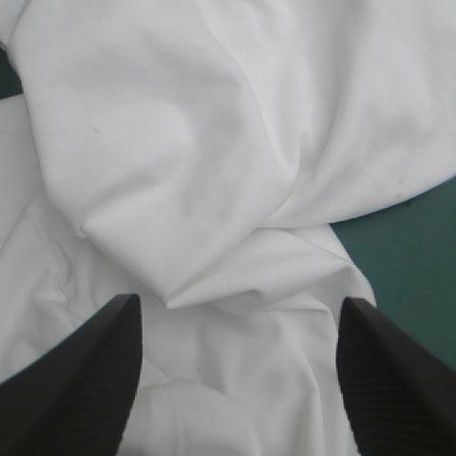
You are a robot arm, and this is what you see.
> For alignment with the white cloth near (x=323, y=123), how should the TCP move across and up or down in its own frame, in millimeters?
44 right / 27 up
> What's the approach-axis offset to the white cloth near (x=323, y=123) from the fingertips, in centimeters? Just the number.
13.8
